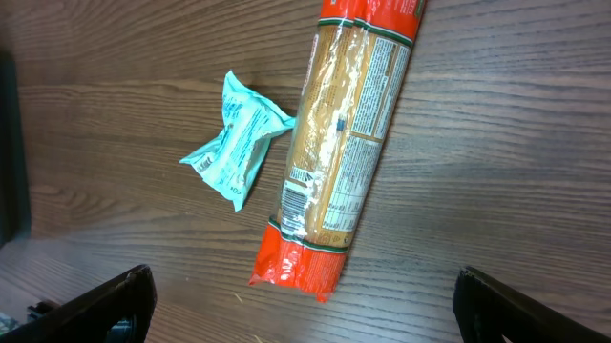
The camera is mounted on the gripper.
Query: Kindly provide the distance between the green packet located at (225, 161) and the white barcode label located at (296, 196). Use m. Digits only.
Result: 0.092
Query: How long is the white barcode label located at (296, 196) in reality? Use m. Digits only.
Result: 0.044
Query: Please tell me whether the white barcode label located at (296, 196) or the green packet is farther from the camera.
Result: green packet
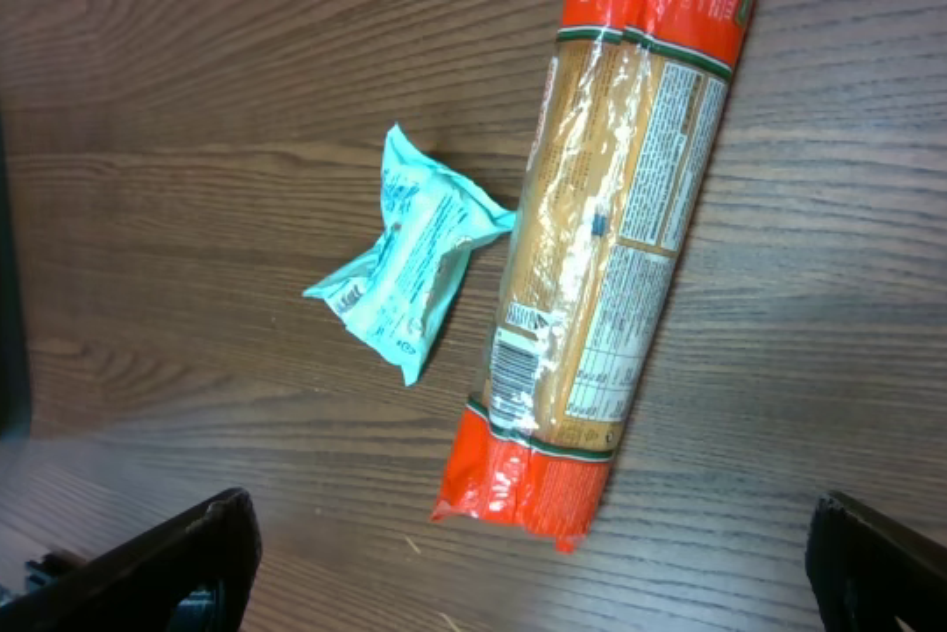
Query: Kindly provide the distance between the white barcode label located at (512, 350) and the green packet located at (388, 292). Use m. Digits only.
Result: 0.088
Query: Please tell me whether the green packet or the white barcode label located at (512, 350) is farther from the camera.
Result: green packet
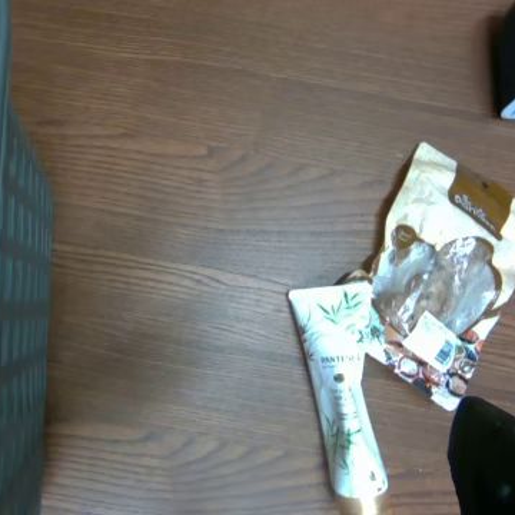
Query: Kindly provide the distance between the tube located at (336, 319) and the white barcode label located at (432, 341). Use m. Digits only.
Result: 0.094
